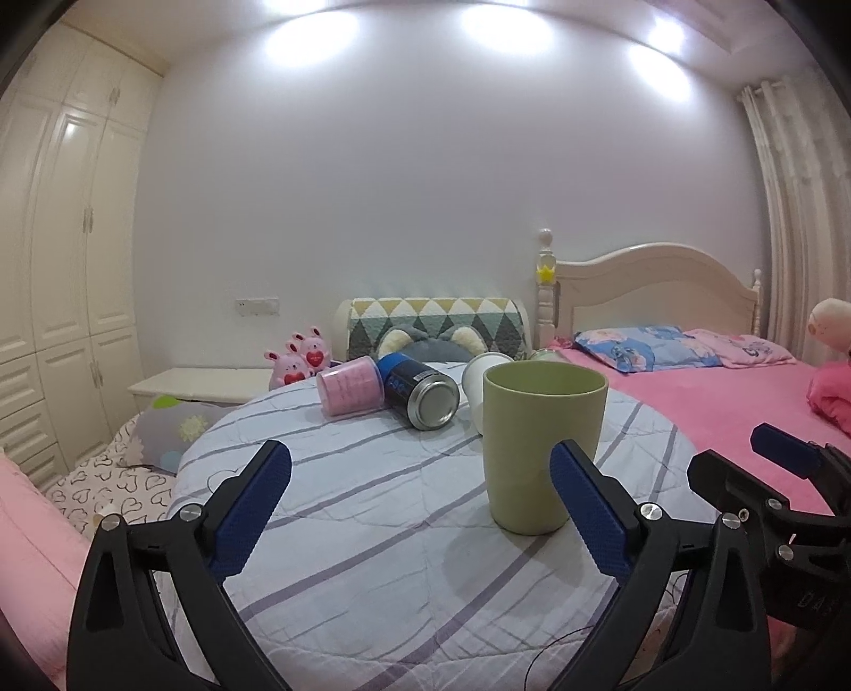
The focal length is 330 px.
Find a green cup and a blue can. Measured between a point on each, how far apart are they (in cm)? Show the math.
Green cup: pixel (539, 404), depth ≈ 15.7 cm
Blue can: pixel (420, 392), depth ≈ 33.3 cm
Difference in the image plane ≈ 6.1 cm
Depth difference = 33.3 - 15.7 = 17.6 cm
Distance = √(difference in the image plane² + depth difference²) = √(6.1² + 17.6²) = 18.6 cm
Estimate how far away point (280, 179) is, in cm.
127.5
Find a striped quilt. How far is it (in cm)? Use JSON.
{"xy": [382, 574], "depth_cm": 14.9}
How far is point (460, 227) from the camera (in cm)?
130.4
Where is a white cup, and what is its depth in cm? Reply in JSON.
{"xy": [474, 372], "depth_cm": 36.2}
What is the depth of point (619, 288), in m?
1.302
